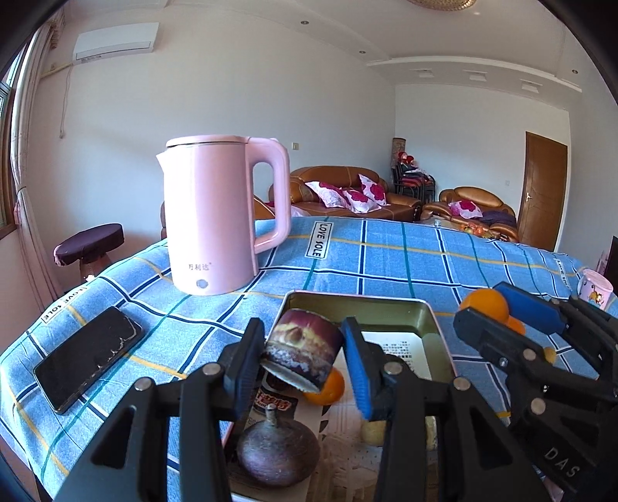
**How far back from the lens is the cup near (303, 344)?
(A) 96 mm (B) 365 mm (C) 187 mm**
(A) 96 mm

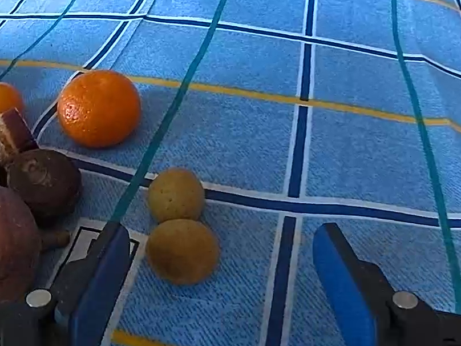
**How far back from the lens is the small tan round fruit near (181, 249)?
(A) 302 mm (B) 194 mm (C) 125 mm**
(C) 125 mm

